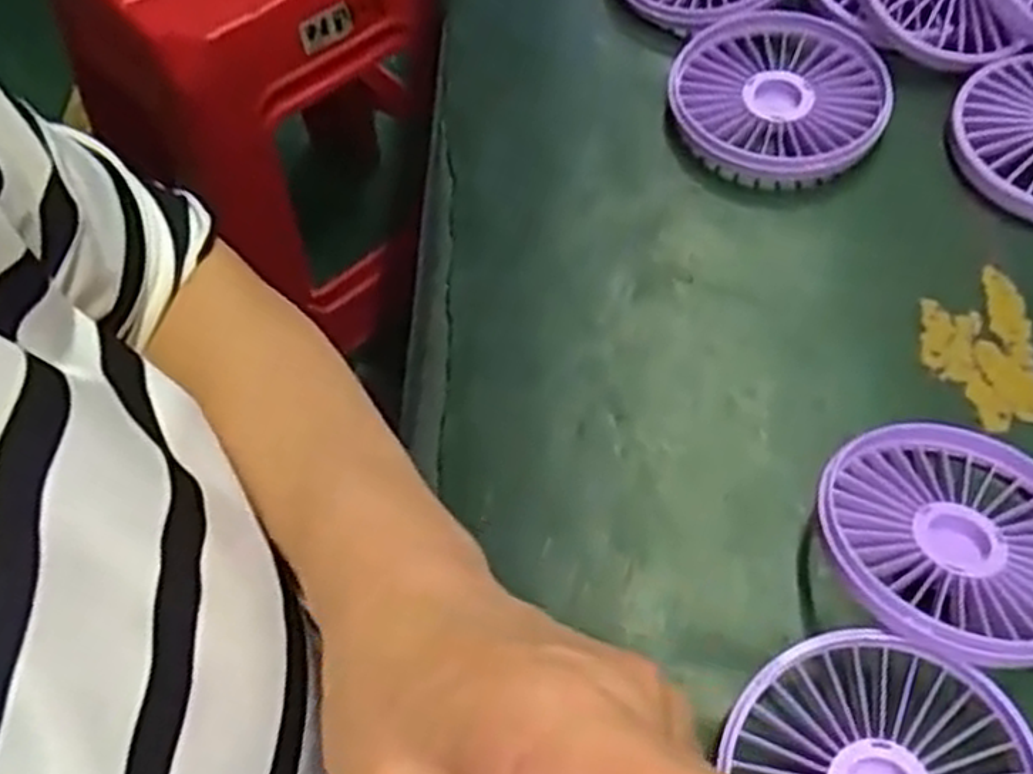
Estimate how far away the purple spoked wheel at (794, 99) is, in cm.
43.2
